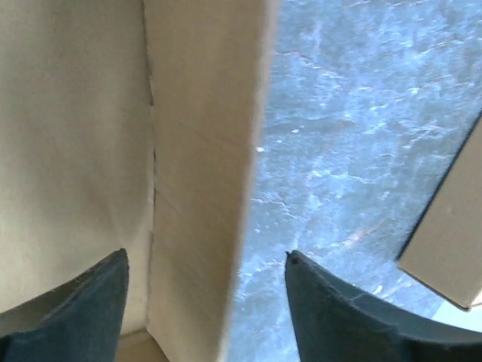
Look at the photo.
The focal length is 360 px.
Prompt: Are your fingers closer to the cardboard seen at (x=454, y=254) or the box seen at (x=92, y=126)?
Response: box

